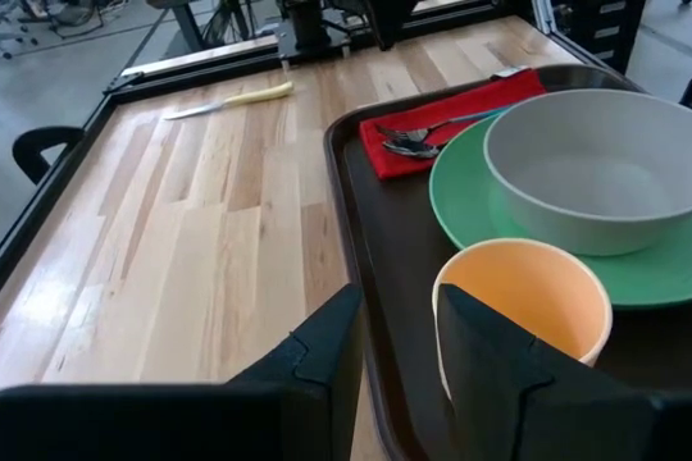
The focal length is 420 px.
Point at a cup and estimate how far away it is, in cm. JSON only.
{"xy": [520, 274], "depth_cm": 24.9}
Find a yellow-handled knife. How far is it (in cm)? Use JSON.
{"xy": [281, 90], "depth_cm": 64.6}
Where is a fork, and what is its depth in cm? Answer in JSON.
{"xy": [418, 135], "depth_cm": 48.9}
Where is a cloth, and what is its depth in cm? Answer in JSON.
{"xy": [520, 87], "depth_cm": 51.5}
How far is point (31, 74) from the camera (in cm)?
367.5
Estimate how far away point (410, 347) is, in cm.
30.3
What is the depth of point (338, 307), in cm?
8.9
